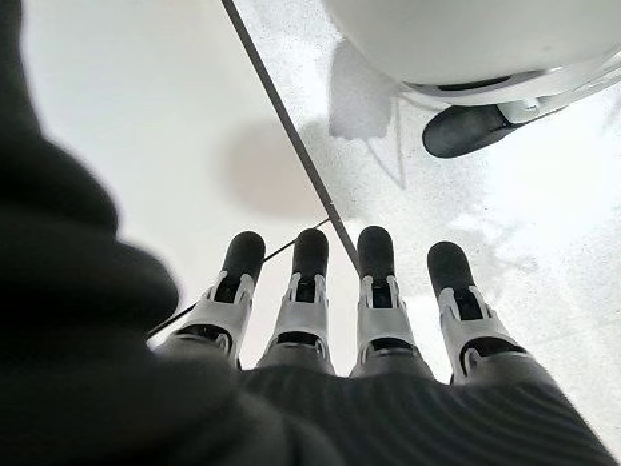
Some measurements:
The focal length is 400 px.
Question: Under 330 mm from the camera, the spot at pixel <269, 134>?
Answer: No

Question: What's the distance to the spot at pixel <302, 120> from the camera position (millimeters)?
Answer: I'd say 599 mm.

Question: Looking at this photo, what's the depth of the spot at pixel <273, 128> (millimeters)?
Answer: It's 516 mm away.

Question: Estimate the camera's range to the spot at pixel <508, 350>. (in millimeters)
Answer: The depth is 89 mm.

